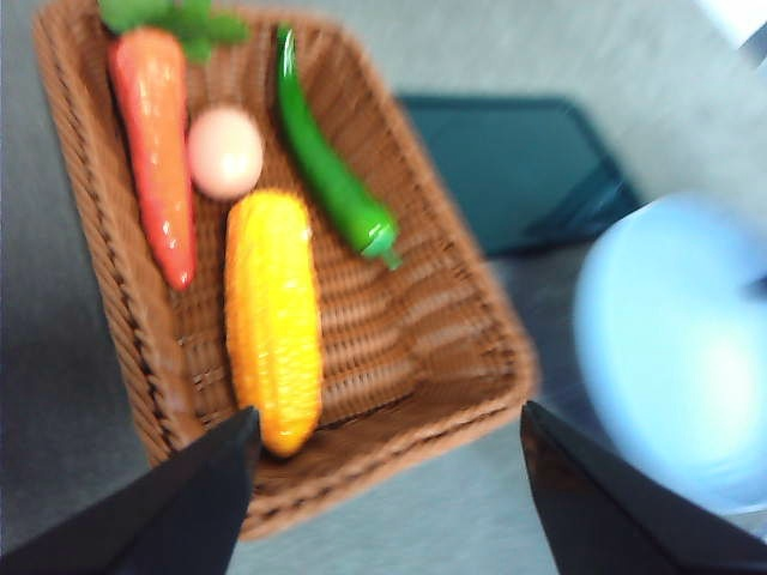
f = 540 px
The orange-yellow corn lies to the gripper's left.
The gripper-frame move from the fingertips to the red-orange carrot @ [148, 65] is 12.8cm to the left, 8.0cm up and 20.1cm forward.
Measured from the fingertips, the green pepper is 21.3cm away.
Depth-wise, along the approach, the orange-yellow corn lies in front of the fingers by 13.4cm.
